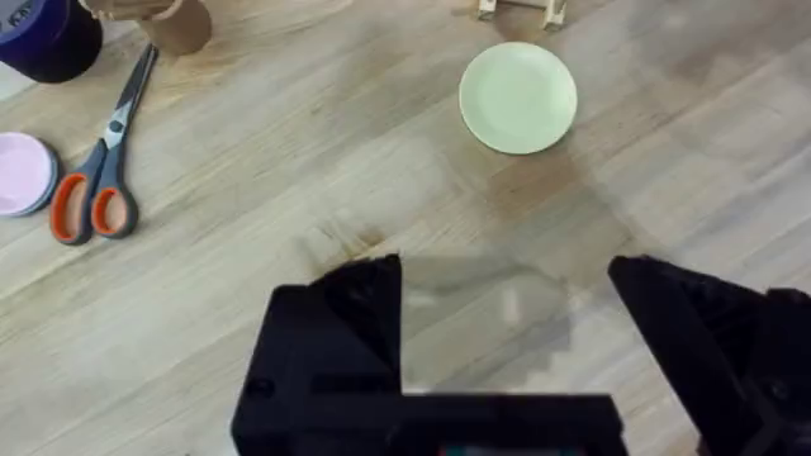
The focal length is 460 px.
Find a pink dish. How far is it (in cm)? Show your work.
Pixel: (27, 158)
Endpoints: (28, 136), (28, 212)
Size in pixels = 212 - 136 = 76 px
Actual size ~ 7.4 cm
Distance from the camera = focal length * actual size / size in pixels = 460 * 7.4 / 76 = 44.8 cm
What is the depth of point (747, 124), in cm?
45.2
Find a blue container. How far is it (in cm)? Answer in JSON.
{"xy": [52, 44], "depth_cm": 42.1}
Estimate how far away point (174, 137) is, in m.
0.46
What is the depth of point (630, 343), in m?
0.42
